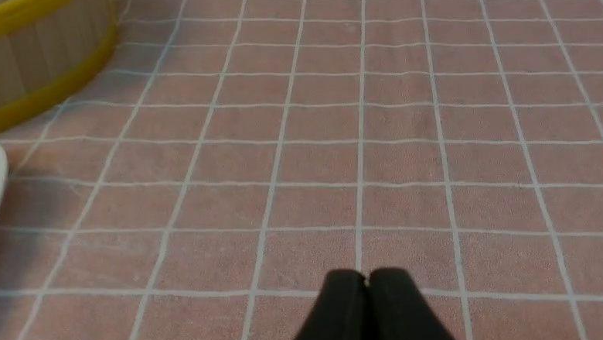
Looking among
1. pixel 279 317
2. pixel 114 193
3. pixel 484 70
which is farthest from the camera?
pixel 484 70

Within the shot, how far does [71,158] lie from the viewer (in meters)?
0.414

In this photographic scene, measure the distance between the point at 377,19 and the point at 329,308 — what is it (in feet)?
1.516

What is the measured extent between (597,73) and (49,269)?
1.170 ft

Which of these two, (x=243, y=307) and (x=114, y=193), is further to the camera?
(x=114, y=193)

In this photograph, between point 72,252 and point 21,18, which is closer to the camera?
point 72,252

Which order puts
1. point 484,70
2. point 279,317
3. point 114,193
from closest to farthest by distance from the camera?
1. point 279,317
2. point 114,193
3. point 484,70

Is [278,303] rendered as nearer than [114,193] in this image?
Yes

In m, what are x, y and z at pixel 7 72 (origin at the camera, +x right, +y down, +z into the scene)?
(-0.176, -0.059, 0.433)

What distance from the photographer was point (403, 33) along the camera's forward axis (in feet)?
1.699

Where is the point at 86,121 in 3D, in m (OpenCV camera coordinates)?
(-0.134, -0.031, 0.445)

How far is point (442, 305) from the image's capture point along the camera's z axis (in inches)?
12.27

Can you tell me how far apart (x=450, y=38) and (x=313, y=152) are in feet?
0.553

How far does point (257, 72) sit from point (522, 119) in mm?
181

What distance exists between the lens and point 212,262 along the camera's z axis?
342 mm

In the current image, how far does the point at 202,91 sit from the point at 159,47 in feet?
0.240

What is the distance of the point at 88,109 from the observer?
1.494 ft

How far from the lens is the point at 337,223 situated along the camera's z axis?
0.358m

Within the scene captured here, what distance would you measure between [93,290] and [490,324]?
180 millimetres

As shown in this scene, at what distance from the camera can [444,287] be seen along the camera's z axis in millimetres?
320

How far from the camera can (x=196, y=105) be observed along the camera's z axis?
1.485 ft

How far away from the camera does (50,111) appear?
17.94 inches

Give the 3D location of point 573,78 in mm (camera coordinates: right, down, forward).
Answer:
(181, -61, 456)
